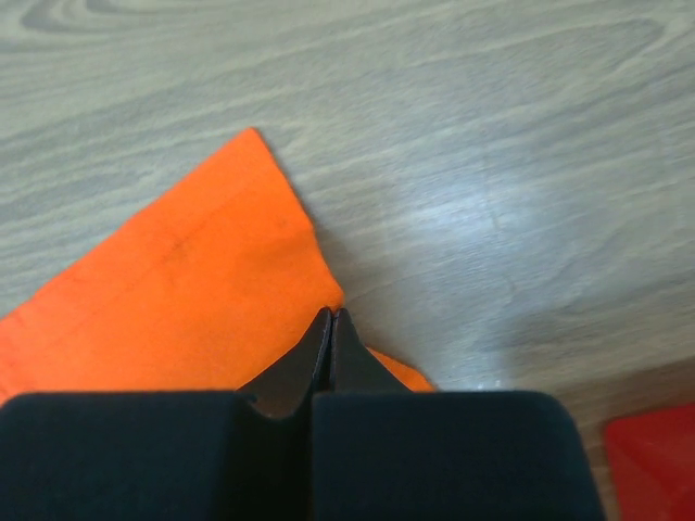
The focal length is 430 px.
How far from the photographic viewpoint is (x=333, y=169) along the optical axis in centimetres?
17.8

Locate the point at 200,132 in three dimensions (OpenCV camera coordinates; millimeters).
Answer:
(-64, -55, 179)

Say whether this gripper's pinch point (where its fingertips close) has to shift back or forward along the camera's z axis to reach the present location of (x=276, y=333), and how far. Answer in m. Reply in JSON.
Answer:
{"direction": "forward", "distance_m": 0.033}

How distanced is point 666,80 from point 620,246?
0.068 metres

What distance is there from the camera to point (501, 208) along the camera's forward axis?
175 millimetres

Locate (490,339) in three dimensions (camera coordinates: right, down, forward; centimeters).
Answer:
(5.9, 3.2, 17.9)

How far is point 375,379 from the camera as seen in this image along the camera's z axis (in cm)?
8.7

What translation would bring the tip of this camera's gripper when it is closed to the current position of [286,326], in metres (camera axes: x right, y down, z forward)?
(-0.021, 0.007, 0.032)

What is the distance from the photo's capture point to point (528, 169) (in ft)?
0.571

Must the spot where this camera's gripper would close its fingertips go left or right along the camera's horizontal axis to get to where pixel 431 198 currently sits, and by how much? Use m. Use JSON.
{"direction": "right", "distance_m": 0.040}

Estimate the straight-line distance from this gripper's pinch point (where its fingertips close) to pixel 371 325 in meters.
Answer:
0.036

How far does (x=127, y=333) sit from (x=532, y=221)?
17.9cm

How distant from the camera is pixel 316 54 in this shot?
0.175 meters

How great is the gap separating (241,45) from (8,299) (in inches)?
6.00

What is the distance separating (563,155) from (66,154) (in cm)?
21.0

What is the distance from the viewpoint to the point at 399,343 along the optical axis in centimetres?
18.1

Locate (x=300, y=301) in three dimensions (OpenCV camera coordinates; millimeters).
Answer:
(-21, 16, 180)

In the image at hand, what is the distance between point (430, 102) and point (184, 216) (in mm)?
114

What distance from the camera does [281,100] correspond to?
0.581ft

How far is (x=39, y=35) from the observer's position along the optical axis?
7.10 inches

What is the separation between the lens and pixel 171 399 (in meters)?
0.034
